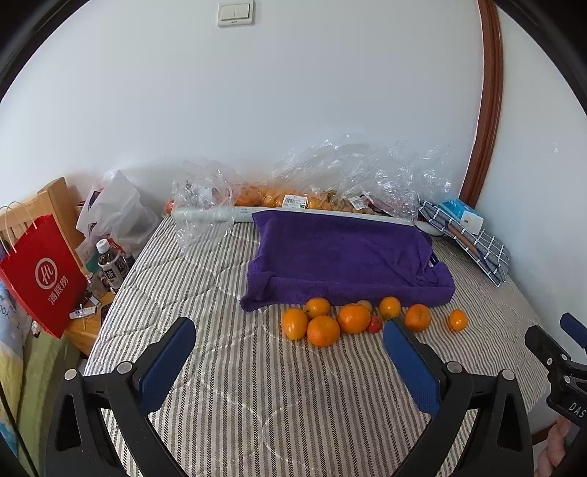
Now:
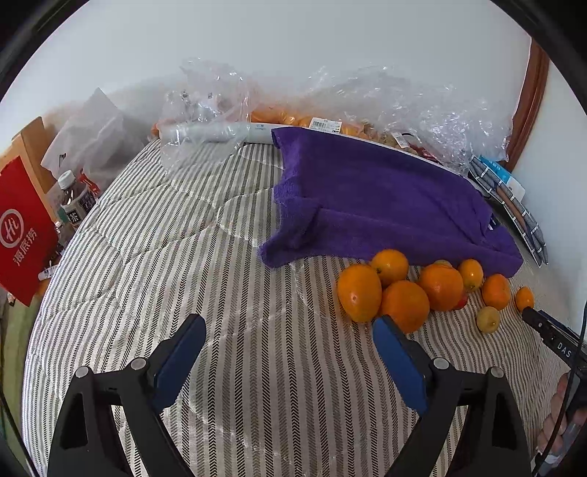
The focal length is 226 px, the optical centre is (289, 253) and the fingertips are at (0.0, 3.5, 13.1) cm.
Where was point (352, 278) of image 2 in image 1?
[289, 315]
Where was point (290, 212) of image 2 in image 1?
[252, 282]
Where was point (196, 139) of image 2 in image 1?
[199, 223]
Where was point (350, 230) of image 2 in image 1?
[294, 289]
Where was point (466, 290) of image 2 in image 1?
[381, 318]
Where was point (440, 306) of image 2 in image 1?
[348, 330]
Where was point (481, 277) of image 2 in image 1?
[399, 308]
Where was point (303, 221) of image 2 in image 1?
[261, 286]
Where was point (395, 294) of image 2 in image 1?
[315, 323]
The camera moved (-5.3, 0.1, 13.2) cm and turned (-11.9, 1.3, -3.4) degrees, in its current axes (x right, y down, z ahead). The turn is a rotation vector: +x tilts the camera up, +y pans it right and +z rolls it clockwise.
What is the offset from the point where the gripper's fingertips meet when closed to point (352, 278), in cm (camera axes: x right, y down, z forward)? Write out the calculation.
Same point in image 1: (289, 315)
Lens distortion: small
Corrected for the turn = (289, 315) rotated by (11.9, -1.3, 3.4) degrees = (282, 266)
Shift in x = 282 - 352 = -70 px
Pixels from centre = 282 - 289 = -7 px
Depth = (focal length · move right - pixels from centre · move ahead) / shift = (226 · (-5.3) - (-7) · 13.2) / (-70) = (-1197.8 - (-92.4)) / (-70) = -1105.4 / (-70) = 15.8 cm
Right of the camera = (x - centre x) · depth / focal length = (352 - 289) · 15.8 / 226 = 4.4 cm
Down from the camera = (y - centre y) · depth / focal length = (278 - 253) · 15.8 / 226 = 1.7 cm
Offset = (right, down, depth) - fingertips = (4.4, 1.7, 15.8) - (0.0, 3.5, 13.1) = (4.4, -1.8, 2.7) cm
Between the fingers? no
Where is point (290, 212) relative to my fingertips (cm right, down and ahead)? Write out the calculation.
Same point in image 1: (252, 282)
Lens distortion: small
Corrected for the turn = (252, 282) rotated by (11.9, -1.3, 3.4) degrees = (247, 233)
Shift in x = 247 - 290 = -43 px
Pixels from centre = 247 - 289 = -42 px
Depth = (focal length · move right - pixels from centre · move ahead) / shift = (226 · (-5.3) - (-42) · 13.2) / (-43) = (-1197.8 - (-554.4)) / (-43) = -643.4 / (-43) = 15.0 cm
Right of the camera = (x - centre x) · depth / focal length = (290 - 289) · 15.0 / 226 = 0.1 cm
Down from the camera = (y - centre y) · depth / focal length = (212 - 253) · 15.0 / 226 = -2.7 cm
Offset = (right, down, depth) - fingertips = (0.1, -2.7, 15.0) - (0.0, 3.5, 13.1) = (0.1, -6.2, 1.9) cm
Between the fingers? no
